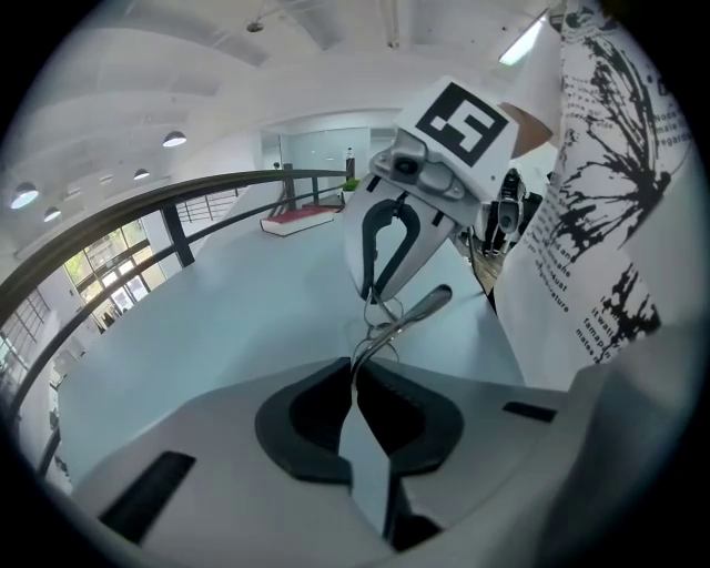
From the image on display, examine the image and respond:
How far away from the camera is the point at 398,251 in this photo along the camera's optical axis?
0.148 m

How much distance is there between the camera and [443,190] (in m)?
0.114

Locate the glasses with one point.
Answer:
(414, 311)

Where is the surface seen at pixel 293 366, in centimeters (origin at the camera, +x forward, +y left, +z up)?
(18.8, 7.4, -11.0)

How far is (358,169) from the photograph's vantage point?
4474 mm

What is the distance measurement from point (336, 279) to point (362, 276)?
0.681 feet

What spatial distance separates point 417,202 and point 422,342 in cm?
18.2

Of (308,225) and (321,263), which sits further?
(308,225)

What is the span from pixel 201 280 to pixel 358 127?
5623 mm

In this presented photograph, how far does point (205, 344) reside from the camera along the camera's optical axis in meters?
0.197

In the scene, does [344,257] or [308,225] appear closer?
[344,257]

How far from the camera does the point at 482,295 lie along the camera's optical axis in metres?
0.295

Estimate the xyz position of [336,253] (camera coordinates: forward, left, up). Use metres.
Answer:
(0.456, 0.046, 0.070)

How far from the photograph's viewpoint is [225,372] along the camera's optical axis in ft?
0.553

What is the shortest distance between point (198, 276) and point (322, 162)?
5348 millimetres

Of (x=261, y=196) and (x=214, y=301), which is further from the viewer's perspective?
(x=261, y=196)

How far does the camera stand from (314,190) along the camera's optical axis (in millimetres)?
1693

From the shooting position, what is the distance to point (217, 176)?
588mm
